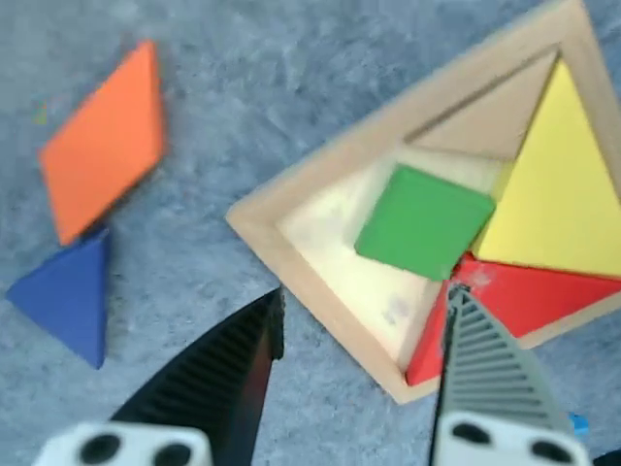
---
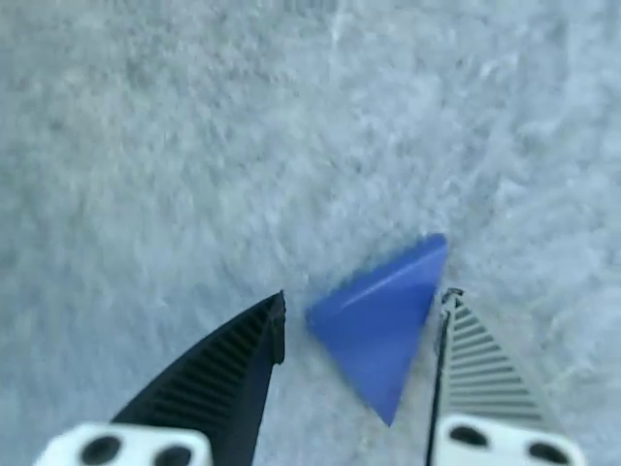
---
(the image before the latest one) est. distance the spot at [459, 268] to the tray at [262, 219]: 7 centimetres.
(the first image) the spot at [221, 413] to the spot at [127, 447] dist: 2 centimetres.
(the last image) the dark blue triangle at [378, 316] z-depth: 12 centimetres.
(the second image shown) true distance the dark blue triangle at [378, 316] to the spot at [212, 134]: 7 centimetres.
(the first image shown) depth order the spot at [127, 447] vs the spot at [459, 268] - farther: The spot at [459, 268].
